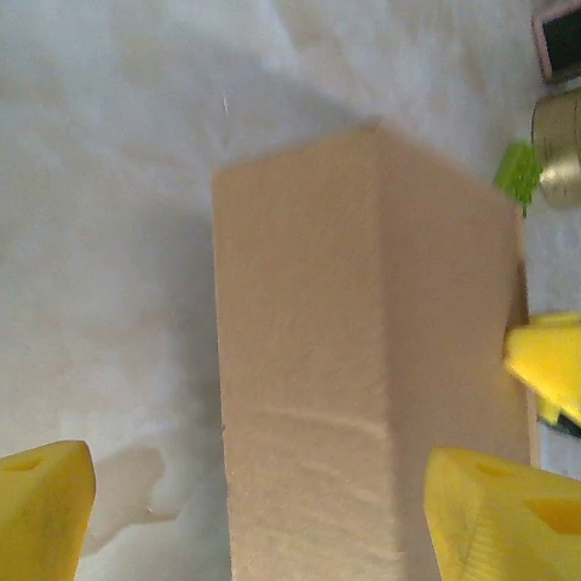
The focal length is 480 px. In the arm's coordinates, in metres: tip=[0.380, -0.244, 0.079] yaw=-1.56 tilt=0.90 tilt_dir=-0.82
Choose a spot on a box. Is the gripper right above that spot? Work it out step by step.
Box: pixel (360, 363)
Going straight down, the gripper lands at: (112, 426)
Offset right in the picture ≈ 0.028 m
Offset up in the picture ≈ 0.020 m
Picture right, in the arm's axes = (cos(yaw), sin(yaw)) = (cos(-1.56), sin(-1.56)) = (0.011, -1.000)
Picture up, in the arm's axes = (-sin(yaw), cos(yaw)) = (1.000, 0.011)
Move = offset right * picture right + offset up * picture up = 0.028 * (0.011, -1.000) + 0.020 * (1.000, 0.011) = (0.020, -0.028) m
New position = tip + move = (0.380, -0.244) + (0.020, -0.028) = (0.400, -0.272) m
Distance to move = sqrt(0.020^2 + (-0.028)^2) = 0.034 m
Lined up (within 0.02 m)? 0.034 >= 0.02, so no
